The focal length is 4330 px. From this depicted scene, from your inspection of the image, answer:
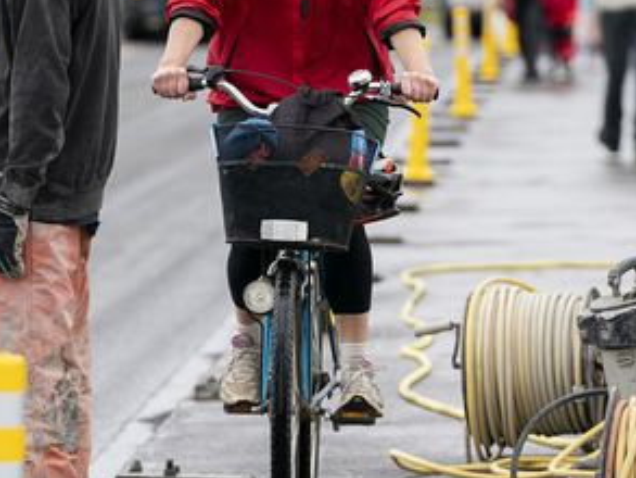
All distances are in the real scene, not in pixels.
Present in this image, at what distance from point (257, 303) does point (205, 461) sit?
83.5 inches

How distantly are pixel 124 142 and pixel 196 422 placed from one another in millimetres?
20691

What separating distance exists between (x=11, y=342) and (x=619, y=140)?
2095 cm

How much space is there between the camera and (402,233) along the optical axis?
77.3 feet

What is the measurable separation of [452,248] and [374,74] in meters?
10.4

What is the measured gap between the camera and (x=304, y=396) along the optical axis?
11.3m

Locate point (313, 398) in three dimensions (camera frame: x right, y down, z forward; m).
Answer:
(-0.01, 0.42, 11.39)

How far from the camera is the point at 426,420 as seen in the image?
1464cm

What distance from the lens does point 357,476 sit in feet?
42.6

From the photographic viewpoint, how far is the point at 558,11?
4765 cm

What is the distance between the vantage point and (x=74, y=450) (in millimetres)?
10426

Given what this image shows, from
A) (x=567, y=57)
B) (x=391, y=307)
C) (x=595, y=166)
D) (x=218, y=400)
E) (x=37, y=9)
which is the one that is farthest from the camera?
(x=567, y=57)

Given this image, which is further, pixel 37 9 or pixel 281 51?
pixel 281 51

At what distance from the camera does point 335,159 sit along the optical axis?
1114cm

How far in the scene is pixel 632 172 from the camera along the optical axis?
2925 centimetres

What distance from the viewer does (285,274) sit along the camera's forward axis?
1127 centimetres

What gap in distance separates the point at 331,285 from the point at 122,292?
897 centimetres

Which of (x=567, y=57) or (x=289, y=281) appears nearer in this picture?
(x=289, y=281)

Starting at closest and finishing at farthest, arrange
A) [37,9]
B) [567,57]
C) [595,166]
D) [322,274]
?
[37,9]
[322,274]
[595,166]
[567,57]

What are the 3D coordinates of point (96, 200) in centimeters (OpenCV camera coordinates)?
(-53, -9, 1046)

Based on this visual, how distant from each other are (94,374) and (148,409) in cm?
132

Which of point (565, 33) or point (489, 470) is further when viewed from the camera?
point (565, 33)

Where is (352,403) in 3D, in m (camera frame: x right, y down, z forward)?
(0.09, 0.44, 11.72)
